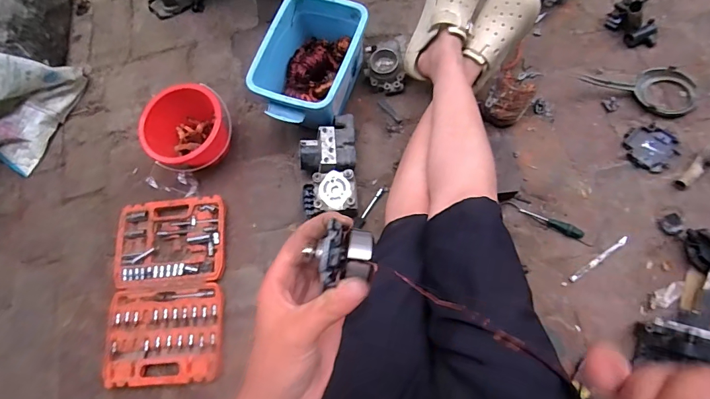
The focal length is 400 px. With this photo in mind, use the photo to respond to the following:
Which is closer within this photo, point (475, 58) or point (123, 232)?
point (475, 58)

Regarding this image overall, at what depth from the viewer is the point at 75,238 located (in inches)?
36.29

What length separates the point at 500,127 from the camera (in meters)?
0.85

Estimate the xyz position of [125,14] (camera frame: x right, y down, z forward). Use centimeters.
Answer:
(-61.5, -49.6, 106.5)

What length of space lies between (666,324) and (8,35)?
1414mm

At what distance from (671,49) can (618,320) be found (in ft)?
1.88

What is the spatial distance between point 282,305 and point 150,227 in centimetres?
74.0

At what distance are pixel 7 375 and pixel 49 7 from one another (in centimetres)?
86.6

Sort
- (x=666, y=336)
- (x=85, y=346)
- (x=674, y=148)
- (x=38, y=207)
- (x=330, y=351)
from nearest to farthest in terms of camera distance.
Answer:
(x=330, y=351) < (x=666, y=336) < (x=674, y=148) < (x=85, y=346) < (x=38, y=207)

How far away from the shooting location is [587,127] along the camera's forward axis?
829 millimetres

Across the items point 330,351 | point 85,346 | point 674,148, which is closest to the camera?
point 330,351

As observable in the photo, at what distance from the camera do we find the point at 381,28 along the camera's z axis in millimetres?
969

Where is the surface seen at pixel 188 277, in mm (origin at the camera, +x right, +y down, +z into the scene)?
(-350, 165, 836)

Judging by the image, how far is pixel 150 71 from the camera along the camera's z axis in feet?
3.36

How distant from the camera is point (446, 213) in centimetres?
56.5

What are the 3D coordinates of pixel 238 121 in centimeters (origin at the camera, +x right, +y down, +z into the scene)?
(-27.8, -18.5, 94.6)

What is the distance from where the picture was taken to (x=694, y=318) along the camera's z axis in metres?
0.66

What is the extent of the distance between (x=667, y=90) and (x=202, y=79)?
41.01 inches

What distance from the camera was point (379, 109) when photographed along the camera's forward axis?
921mm

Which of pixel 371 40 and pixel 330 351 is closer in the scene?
pixel 330 351

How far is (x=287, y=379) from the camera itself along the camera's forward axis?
0.854ft

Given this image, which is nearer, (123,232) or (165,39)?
(123,232)

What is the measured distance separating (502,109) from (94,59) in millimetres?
1031
